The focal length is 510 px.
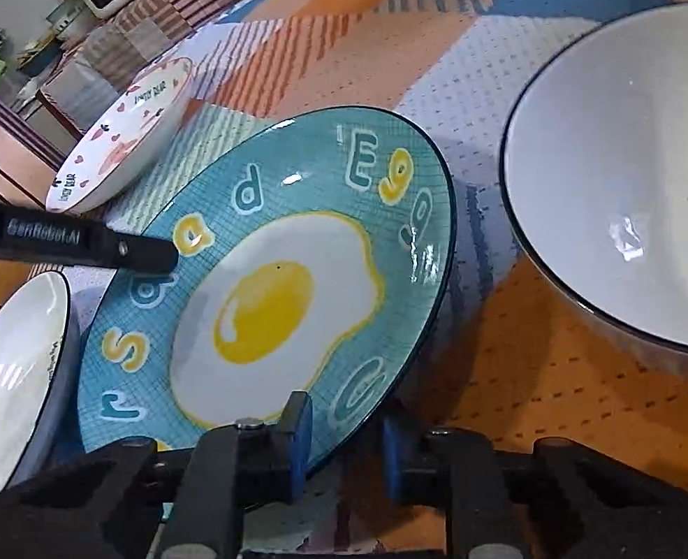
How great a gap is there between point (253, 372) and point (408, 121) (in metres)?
0.12

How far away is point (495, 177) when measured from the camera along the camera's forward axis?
205 millimetres

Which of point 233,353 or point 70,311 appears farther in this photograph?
point 70,311

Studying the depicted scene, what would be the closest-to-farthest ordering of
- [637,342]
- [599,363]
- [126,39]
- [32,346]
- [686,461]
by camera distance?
[637,342]
[686,461]
[599,363]
[32,346]
[126,39]

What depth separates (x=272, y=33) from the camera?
0.47 meters

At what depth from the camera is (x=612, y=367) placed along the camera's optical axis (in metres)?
0.14

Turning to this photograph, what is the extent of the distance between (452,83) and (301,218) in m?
0.11

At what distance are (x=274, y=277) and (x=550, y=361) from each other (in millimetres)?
130

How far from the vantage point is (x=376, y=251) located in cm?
20.9

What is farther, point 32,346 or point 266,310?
point 32,346

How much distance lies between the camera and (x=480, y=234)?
7.66 inches

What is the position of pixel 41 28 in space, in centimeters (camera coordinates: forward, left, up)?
(169.2, 123.1, 103.5)

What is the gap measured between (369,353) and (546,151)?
89 mm

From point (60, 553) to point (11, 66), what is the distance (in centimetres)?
244.4

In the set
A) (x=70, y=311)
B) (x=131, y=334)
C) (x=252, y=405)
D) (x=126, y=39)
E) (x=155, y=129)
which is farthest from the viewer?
(x=126, y=39)

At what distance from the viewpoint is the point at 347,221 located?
23.0 cm

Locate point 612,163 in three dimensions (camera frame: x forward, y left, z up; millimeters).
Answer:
(137, -79, 35)

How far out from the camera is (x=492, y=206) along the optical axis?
19.8cm

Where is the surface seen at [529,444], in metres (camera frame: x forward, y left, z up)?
(0.140, -0.054, -0.047)

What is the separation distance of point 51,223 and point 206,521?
0.16m

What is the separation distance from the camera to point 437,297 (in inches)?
5.52

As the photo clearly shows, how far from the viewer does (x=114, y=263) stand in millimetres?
215

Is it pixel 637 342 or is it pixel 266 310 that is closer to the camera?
pixel 637 342
